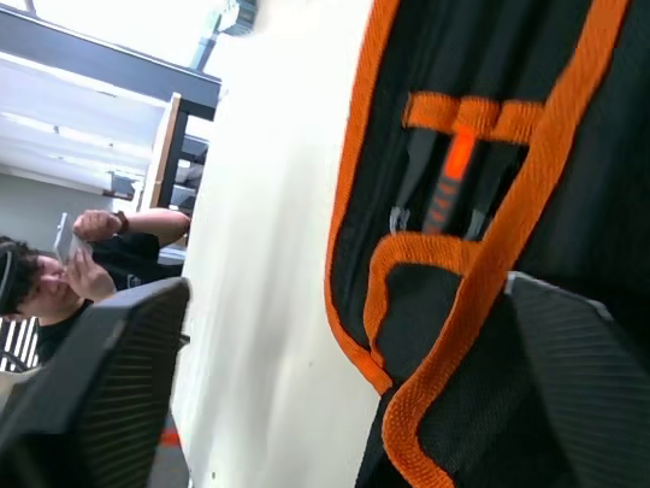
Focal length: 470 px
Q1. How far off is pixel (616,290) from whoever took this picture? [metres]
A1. Approx. 0.095 m.

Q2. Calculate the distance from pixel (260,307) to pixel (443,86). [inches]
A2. Approx. 8.6 in.

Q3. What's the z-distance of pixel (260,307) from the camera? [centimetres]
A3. Approx. 33.1 cm.

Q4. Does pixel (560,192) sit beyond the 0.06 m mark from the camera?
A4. Yes.

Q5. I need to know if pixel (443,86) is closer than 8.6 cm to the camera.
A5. No.

